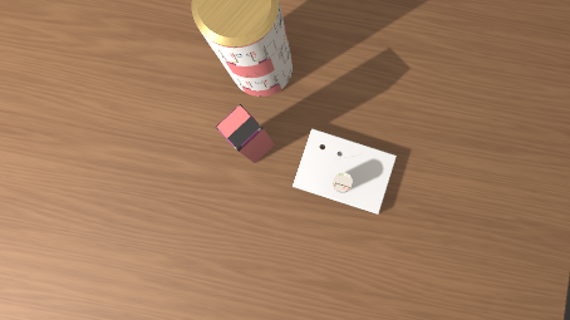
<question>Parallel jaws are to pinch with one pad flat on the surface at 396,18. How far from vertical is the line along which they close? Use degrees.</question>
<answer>About 0 deg.</answer>
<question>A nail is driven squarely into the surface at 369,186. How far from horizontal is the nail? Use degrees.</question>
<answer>About 90 deg.</answer>
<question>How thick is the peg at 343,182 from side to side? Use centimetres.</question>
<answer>About 1.5cm.</answer>
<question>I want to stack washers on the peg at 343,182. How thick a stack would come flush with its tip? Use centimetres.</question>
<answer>About 2.0cm.</answer>
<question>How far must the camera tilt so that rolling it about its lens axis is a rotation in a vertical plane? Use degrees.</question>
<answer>About 82 deg.</answer>
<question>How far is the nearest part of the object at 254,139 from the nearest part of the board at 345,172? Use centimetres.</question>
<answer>About 2.6cm.</answer>
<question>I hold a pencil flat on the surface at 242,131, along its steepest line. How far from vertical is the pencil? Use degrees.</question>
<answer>About 89 deg.</answer>
